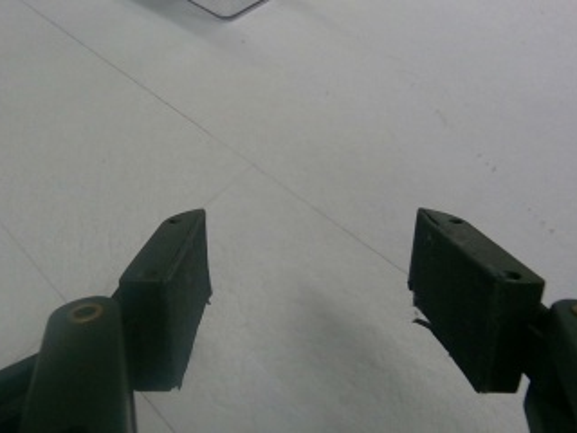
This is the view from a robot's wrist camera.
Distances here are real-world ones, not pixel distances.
Question: Distance between the spot at (327, 304) and the spot at (534, 226) please
Answer: approximately 9.4 cm

Question: Distance between the spot at (556, 132) and the spot at (264, 89) please
Answer: approximately 14.6 cm

Question: Distance between the spot at (507, 237) and the spot at (473, 331) please
Answer: approximately 10.1 cm

